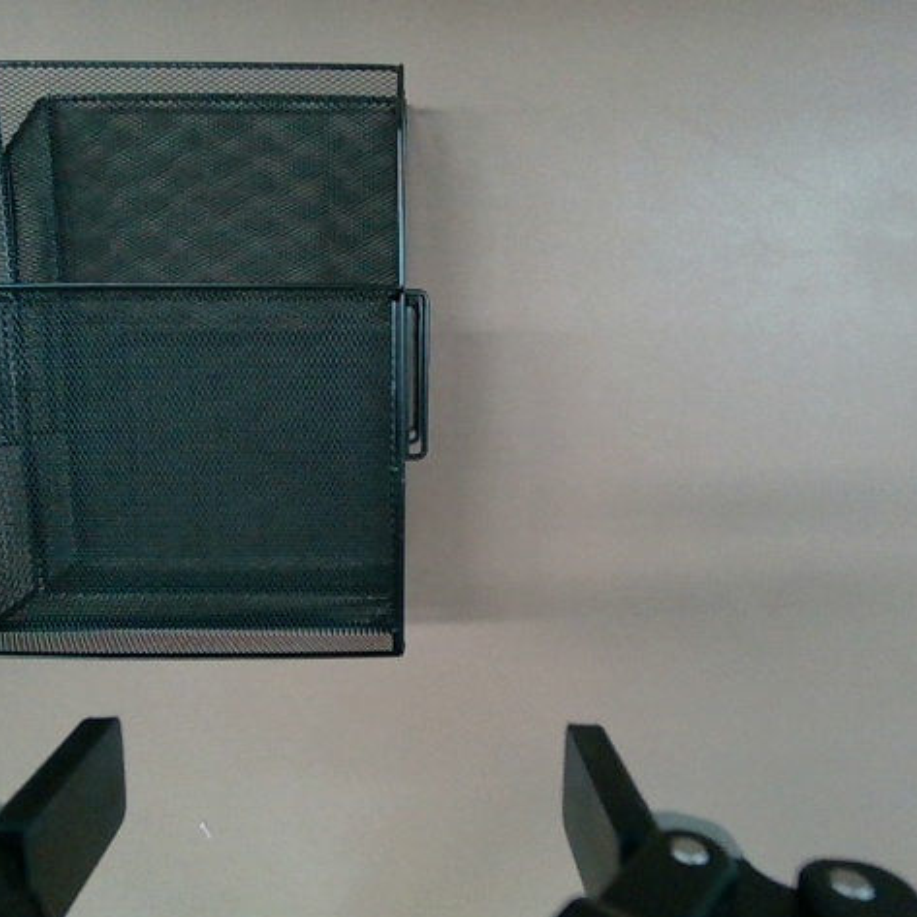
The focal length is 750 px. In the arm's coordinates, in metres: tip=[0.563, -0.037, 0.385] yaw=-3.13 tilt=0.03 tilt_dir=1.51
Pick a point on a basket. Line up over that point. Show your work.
Basket: pixel (177, 338)
Going straight down, the gripper lands at: (381, 475)
Offset right in the picture: about -0.141 m
Offset up in the picture: about 0.099 m
Picture right, in the arm's axes = (cos(yaw), sin(yaw)) = (cos(-3.13), sin(-3.13)) = (-1.000, -0.012)
Picture up, in the arm's axes = (-sin(yaw), cos(yaw)) = (0.012, -1.000)
Move = offset right * picture right + offset up * picture up = -0.141 * (-1.000, -0.012) + 0.099 * (0.012, -1.000) = (0.142, -0.097) m
Target = tip + move = (0.563, -0.037) + (0.142, -0.097) = (0.705, -0.134) m
Length of the move = sqrt(0.142^2 + (-0.097)^2) = 0.172 m
Lined up before the move (within 0.02 m)? 0.172 >= 0.02, so no
